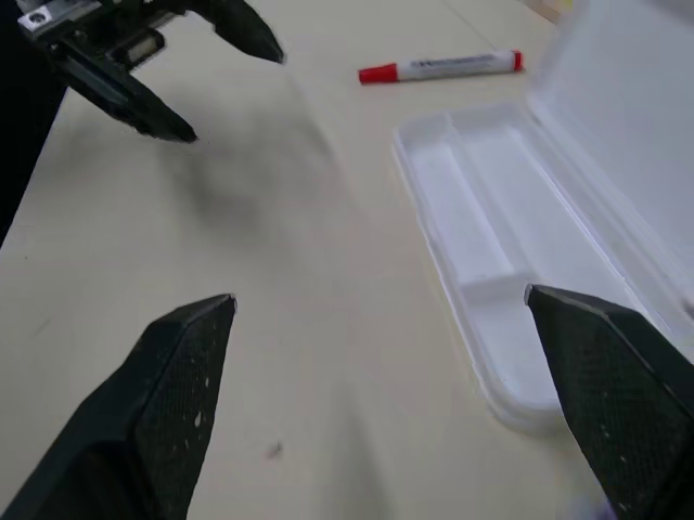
Prompt: How much distance separates the camera from the spot at 630,389? I need it in mm.
Response: 67 mm.

Prompt: Depth estimate for the spot at 589,270, please. I need it in mm.
Response: 221 mm.

Prompt: What depth would a depth sensor at the camera report for the spot at 303,156? I need it in mm.
Response: 309 mm.

Prompt: So how far away from us is the spot at 607,229 in this picture? I need it in mm.
Response: 236 mm.

Prompt: From where this photo was taken, how far away is the spot at 197,367? I need it in mm.
Response: 79 mm.

Prompt: Pick the farther one: the spot at 84,49 or the spot at 176,291.
Response: The spot at 176,291.

Prompt: Quick check: how far is the spot at 84,49 from the spot at 589,270? I need it in mm.
Response: 276 mm.

